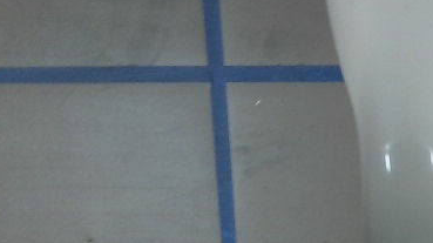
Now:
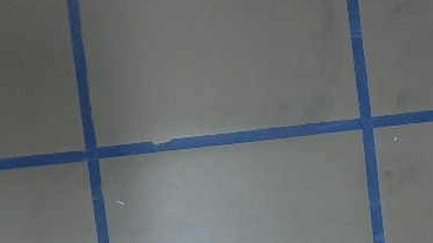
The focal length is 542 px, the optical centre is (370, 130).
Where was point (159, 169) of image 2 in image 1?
out of view
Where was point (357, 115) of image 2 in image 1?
[203, 61]
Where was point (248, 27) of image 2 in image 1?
out of view
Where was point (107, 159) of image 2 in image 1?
out of view
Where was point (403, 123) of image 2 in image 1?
[270, 80]
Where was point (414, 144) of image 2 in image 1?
[286, 113]
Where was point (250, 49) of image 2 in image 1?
out of view
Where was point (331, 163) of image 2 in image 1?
[163, 126]
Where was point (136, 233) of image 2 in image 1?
out of view
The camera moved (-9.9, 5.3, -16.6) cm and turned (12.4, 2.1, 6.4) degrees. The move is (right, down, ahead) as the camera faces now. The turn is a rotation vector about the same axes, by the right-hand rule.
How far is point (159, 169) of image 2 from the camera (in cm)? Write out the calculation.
In image 1: out of view, so can't triangulate
Depth ≈ 48.1 cm
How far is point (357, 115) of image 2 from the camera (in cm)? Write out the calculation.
In image 1: (203, 61)
Lens distortion: small
Corrected for the turn = (203, 61) rotated by (-12.4, -2.1, -6.4) degrees = (181, 199)
Shift in x = 181 - 357 = -176 px
Pixels from centre = 181 - 370 = -189 px
Depth = (focal length * move right - pixels from centre * move ahead) / shift = (542 * (-9.9) - (-189) * (-16.6)) / (-176) = (-5365.8 - 3137.4) / (-176) = -8503.2 / (-176) = 48.3 cm
